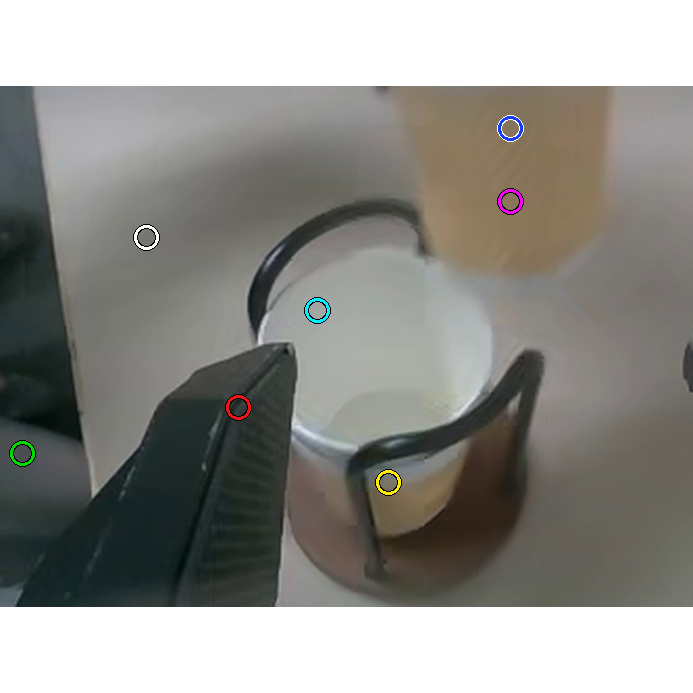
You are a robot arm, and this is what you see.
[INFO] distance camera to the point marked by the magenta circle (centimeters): 22.4
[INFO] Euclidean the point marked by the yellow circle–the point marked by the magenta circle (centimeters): 9.1
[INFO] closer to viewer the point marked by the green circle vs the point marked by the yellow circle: point marked by the yellow circle
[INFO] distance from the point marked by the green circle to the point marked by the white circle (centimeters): 19.2
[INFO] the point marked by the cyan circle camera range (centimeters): 27.4
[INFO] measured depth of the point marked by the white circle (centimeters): 42.6
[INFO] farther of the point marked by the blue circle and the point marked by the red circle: point marked by the blue circle
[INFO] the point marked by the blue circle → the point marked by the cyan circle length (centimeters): 9.5
